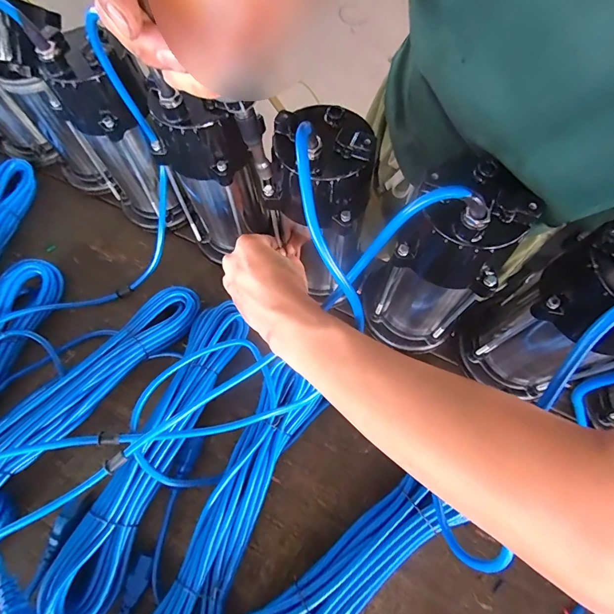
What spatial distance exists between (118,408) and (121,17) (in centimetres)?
42.2

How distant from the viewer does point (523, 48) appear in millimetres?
221

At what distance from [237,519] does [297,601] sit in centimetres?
8.9

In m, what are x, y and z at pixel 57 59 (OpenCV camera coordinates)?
(-0.227, -0.225, 0.332)

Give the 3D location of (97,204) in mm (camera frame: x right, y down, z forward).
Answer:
(-329, -160, 574)

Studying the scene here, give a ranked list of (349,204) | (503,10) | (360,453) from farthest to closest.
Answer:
(360,453) > (349,204) > (503,10)

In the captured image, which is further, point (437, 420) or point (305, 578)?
point (305, 578)

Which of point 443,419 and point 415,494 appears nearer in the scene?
point 443,419

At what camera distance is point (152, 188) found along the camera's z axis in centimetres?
47.1

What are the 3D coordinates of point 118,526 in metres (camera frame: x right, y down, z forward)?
(-0.191, 0.222, 0.369)

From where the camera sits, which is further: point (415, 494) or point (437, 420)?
point (415, 494)

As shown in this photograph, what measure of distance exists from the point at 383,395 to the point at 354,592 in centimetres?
23.7

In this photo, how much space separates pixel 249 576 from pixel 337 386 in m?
0.272

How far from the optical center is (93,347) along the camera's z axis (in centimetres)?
49.8

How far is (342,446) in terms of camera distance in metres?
0.430

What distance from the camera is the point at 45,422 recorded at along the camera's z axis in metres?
0.387

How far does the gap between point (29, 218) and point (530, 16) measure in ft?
2.271

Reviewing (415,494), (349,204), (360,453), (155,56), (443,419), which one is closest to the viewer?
(155,56)

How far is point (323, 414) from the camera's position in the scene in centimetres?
44.2

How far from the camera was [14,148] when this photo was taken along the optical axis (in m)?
0.573

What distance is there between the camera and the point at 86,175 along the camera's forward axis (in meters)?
0.557

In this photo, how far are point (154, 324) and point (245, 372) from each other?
0.169 m

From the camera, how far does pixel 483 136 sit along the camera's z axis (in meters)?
0.283
